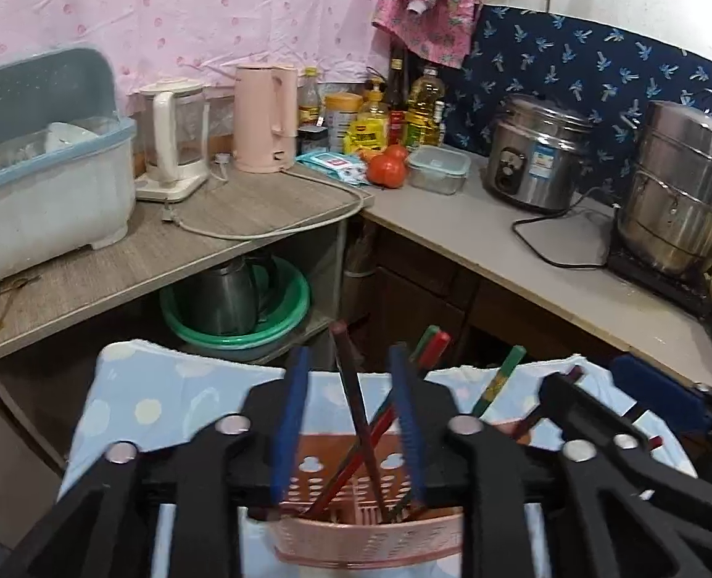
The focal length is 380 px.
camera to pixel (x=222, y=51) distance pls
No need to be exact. Pixel (x=222, y=51) sits about 71 centimetres away.
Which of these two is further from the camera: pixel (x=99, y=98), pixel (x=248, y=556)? The more distant is pixel (x=99, y=98).
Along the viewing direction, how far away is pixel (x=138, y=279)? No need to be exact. Its depth is about 47 centimetres.
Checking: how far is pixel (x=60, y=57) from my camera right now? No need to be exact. It's about 38 centimetres away.
